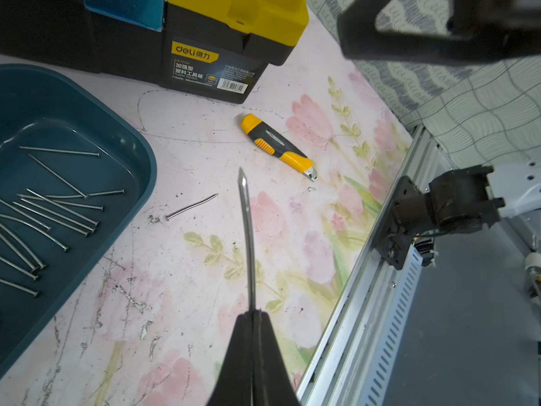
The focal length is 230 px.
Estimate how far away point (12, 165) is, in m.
0.228
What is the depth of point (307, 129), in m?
0.428
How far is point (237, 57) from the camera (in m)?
0.281
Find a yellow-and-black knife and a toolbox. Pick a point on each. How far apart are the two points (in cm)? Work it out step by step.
Yellow-and-black knife: pixel (272, 142), depth ≈ 35.6 cm
Toolbox: pixel (200, 47), depth ≈ 26.4 cm
Difference in the image plane ≈ 12.4 cm
Depth difference = 35.6 − 26.4 = 9.2 cm
Distance = √(difference in the image plane² + depth difference²) = √(12.4² + 9.2²) = 15.4 cm
